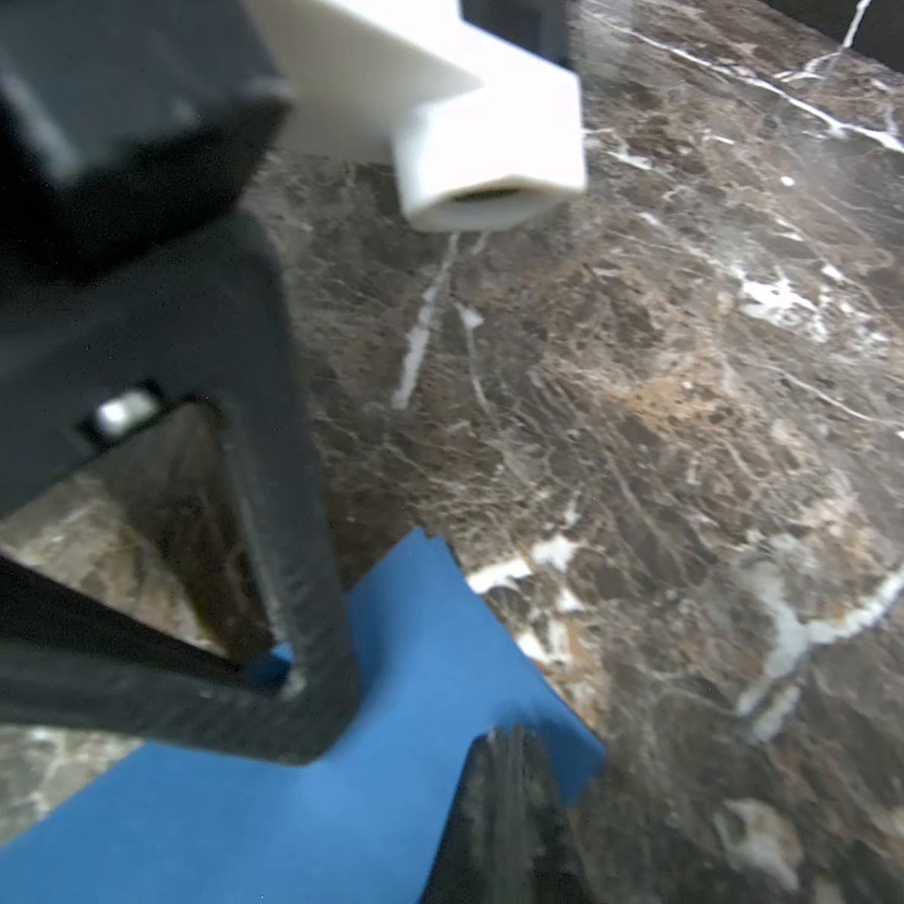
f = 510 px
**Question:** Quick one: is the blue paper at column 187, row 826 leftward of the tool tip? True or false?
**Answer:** True.

